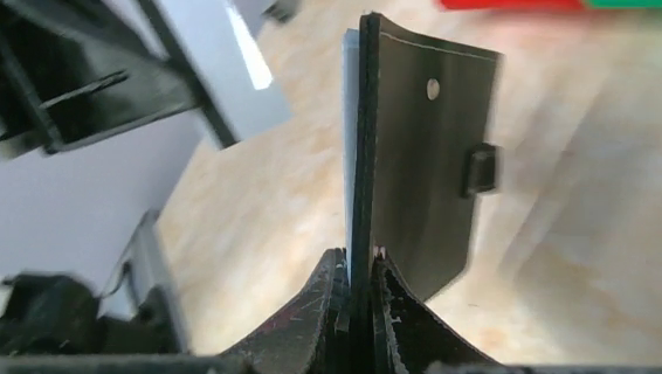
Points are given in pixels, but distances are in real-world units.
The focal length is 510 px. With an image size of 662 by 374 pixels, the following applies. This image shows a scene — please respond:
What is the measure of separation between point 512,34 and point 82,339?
17.49 inches

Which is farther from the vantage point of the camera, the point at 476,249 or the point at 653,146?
the point at 476,249

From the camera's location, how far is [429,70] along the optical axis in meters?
0.154

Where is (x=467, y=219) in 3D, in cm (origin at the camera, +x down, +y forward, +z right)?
(1.4, 21.1, 5.8)

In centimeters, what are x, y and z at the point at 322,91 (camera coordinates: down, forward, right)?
(-9.3, 49.8, -0.7)

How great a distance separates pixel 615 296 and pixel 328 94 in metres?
0.334

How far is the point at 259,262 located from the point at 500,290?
0.263 meters

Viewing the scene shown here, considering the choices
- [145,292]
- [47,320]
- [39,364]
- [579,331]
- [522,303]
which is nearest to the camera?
[39,364]

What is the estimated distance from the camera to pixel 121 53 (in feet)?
0.753

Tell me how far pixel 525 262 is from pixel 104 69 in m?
0.219

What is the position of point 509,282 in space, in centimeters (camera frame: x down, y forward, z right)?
(4.8, 24.6, 9.0)

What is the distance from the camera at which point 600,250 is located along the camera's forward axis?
0.215m

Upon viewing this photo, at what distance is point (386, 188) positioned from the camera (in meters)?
0.140

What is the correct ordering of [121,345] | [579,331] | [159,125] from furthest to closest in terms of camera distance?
[159,125] → [121,345] → [579,331]

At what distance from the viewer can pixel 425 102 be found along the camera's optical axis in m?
0.155

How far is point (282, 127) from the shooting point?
1.764 feet

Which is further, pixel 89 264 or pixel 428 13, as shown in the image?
pixel 89 264

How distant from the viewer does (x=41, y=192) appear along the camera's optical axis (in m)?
0.745

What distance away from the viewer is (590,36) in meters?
0.264

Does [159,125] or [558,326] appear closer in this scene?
[558,326]

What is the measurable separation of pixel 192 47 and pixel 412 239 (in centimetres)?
12.7

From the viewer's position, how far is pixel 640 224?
0.670 feet
